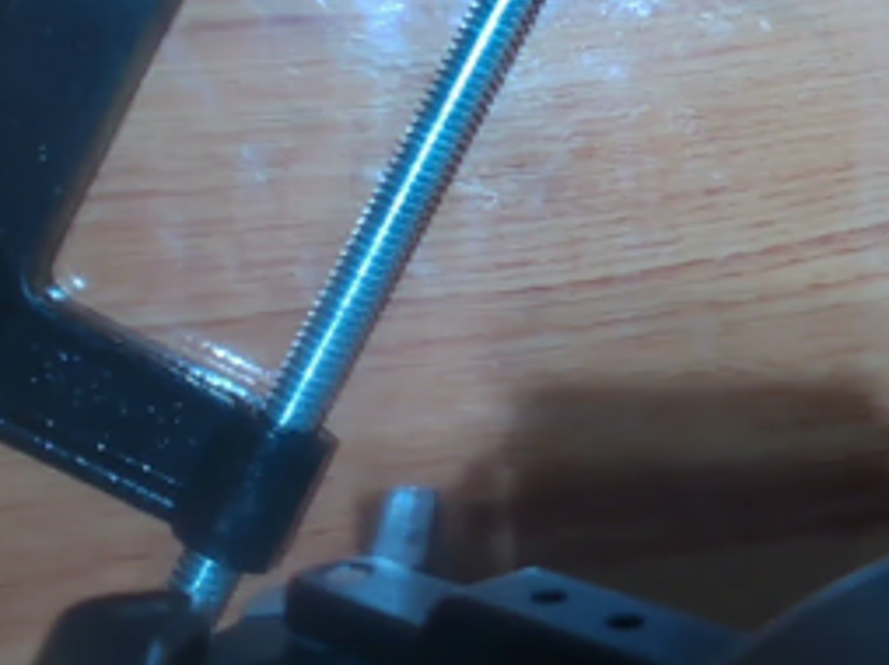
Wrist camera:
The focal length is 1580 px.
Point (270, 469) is 2 centimetres above the table.
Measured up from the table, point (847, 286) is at 0 centimetres.
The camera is 43 centimetres above the table.
